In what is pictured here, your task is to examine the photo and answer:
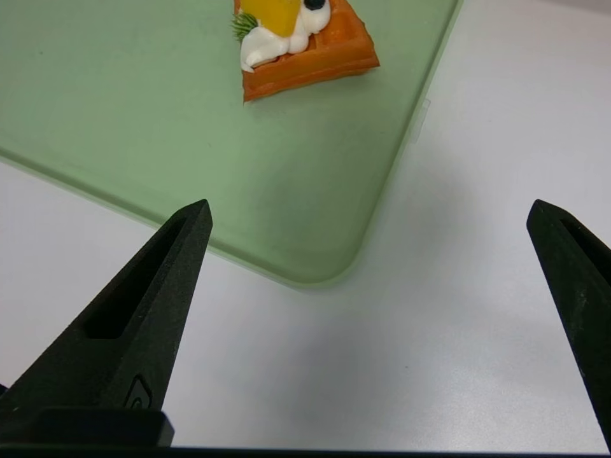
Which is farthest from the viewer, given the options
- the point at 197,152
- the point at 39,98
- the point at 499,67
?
the point at 39,98

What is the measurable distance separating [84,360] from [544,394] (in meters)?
0.233

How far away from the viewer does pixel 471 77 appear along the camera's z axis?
0.254 m

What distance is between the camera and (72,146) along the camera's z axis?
31.2 cm

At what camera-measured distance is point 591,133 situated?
0.232 m

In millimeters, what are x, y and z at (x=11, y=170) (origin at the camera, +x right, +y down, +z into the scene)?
(-220, -44, 322)

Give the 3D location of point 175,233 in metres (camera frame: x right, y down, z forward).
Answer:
(-0.032, 0.001, 0.106)

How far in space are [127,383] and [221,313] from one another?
0.199m

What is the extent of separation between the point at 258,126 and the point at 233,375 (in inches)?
6.37

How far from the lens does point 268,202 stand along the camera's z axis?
10.64 inches

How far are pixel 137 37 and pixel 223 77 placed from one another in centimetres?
8.0

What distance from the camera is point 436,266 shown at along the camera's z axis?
24.1 cm

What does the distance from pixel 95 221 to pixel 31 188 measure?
0.062 meters

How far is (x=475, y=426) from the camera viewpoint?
0.222 m

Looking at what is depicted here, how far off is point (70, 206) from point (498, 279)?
0.960 feet

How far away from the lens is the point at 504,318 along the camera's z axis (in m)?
0.228

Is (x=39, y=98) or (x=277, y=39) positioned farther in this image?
(x=39, y=98)

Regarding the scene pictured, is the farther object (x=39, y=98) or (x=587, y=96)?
(x=39, y=98)

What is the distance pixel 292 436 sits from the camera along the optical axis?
244 mm

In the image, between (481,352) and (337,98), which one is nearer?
(481,352)

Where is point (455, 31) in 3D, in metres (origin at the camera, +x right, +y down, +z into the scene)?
(0.097, -0.128, 0.261)

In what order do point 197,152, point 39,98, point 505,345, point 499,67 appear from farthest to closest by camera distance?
point 39,98
point 197,152
point 499,67
point 505,345

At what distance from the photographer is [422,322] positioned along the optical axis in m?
0.237
